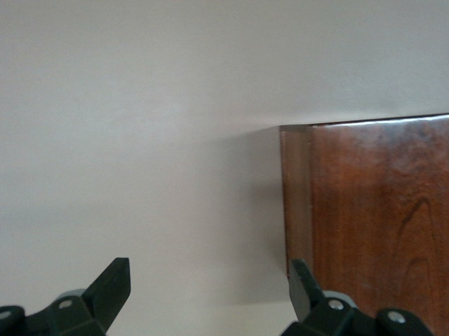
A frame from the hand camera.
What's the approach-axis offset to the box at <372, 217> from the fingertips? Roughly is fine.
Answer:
22 cm.
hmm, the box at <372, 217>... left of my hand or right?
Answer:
Right.
